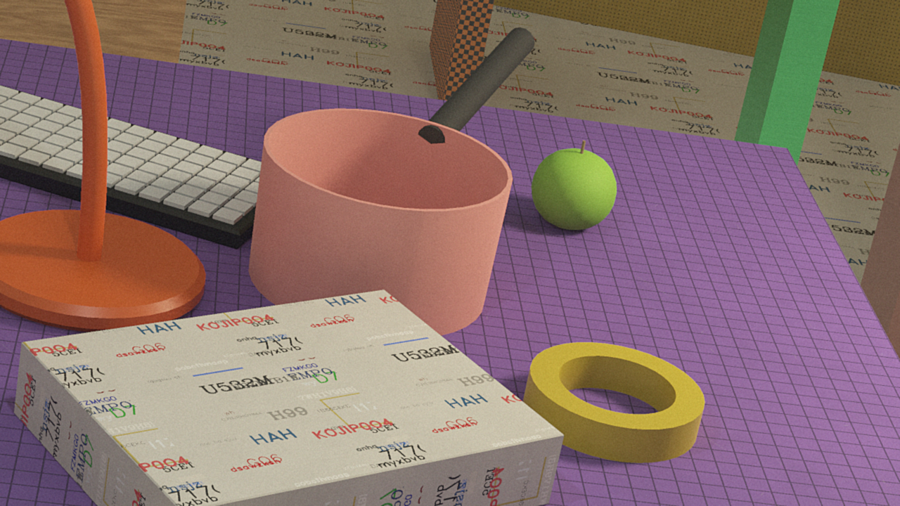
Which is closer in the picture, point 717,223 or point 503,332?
point 503,332

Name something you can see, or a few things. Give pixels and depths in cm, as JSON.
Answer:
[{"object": "pot", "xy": [393, 171], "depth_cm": 160.8}]

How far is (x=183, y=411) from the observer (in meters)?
1.252

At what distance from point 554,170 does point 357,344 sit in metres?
0.358

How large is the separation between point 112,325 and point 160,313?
0.109 ft

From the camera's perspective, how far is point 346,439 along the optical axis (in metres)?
1.255

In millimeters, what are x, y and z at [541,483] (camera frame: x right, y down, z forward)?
(53, 135, 1313)

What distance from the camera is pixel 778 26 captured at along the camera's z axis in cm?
272.3

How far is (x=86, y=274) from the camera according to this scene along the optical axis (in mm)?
1453

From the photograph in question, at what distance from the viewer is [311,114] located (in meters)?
1.568

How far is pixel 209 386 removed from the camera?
1284 mm

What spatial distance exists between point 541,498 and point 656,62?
10.551 ft

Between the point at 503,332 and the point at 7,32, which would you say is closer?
the point at 503,332

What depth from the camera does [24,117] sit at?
167.3 cm

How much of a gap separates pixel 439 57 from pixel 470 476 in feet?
9.462

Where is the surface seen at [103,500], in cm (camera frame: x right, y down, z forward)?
(-19.0, 13.6, 123.1)

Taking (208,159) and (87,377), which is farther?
(208,159)

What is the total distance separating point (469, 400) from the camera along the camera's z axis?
4.340 ft
